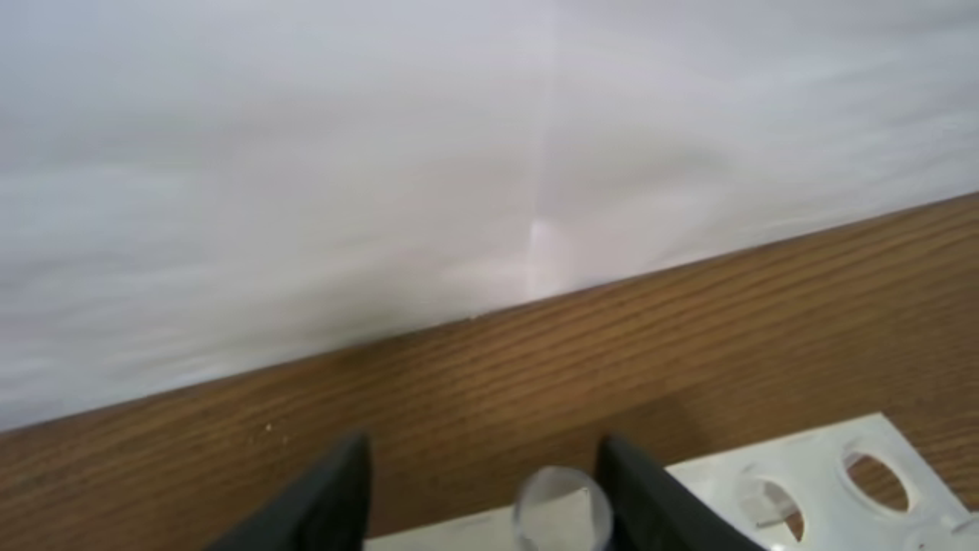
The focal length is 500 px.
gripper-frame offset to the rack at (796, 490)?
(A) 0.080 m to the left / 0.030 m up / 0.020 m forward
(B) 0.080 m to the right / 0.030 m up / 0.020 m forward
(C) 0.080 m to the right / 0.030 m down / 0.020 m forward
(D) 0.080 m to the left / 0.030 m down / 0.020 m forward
C

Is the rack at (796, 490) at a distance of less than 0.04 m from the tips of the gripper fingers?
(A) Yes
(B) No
B

